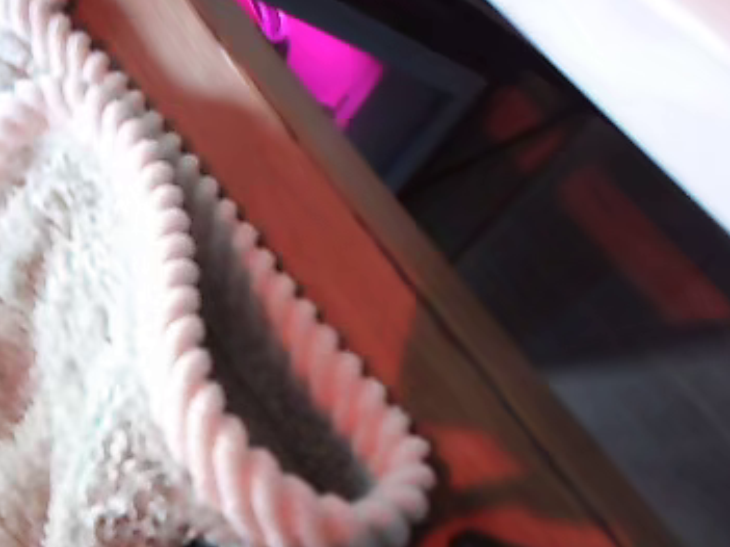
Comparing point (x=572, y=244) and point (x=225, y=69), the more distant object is point (x=225, y=69).
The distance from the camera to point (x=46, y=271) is 16.2 centimetres.
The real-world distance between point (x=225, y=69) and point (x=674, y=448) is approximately 9.2 centimetres.
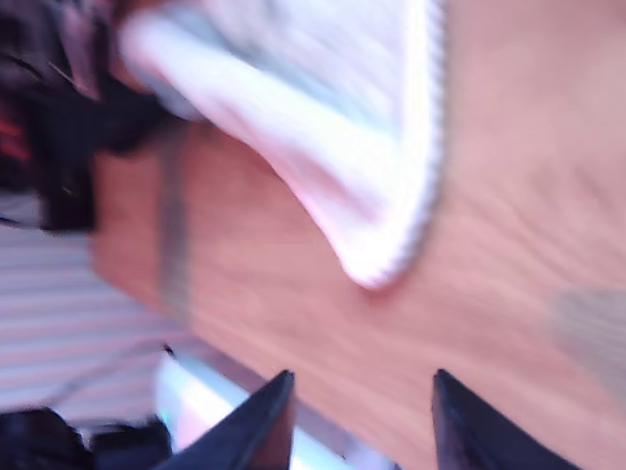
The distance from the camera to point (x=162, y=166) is 50.7 centimetres.
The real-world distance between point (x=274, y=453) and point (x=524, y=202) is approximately 8.3 centimetres.
